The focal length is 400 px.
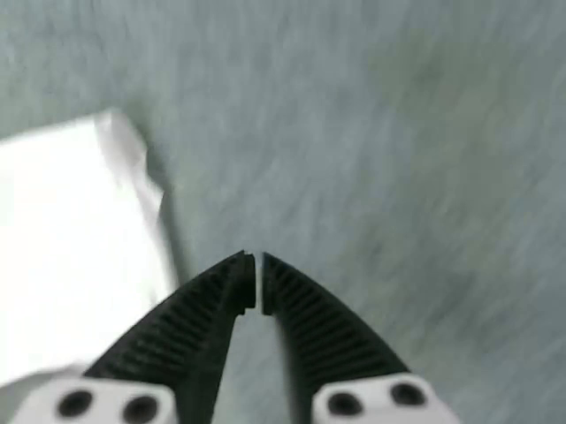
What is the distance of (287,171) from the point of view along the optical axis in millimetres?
249

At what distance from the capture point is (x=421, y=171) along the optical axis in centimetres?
24.9

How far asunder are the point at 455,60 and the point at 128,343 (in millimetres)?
239

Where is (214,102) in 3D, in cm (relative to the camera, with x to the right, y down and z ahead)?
(-3.9, -6.3, 24.5)

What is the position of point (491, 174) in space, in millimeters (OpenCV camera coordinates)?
(131, -20, 249)

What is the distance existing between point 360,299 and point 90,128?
19.9 cm

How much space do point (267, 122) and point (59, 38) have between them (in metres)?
0.134

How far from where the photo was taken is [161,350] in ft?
0.290

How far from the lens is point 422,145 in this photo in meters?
0.247

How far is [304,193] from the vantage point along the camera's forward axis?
25.0 centimetres

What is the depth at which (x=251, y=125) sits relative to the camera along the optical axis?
24.6 centimetres

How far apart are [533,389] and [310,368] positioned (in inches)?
10.04

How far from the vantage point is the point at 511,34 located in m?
0.242

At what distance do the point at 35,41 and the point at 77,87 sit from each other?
1.43 inches

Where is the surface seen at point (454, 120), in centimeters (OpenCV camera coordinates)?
(10.7, -5.2, 24.6)

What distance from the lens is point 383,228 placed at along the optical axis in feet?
0.827

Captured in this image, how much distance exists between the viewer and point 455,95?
244 millimetres

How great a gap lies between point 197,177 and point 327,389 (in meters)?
0.192
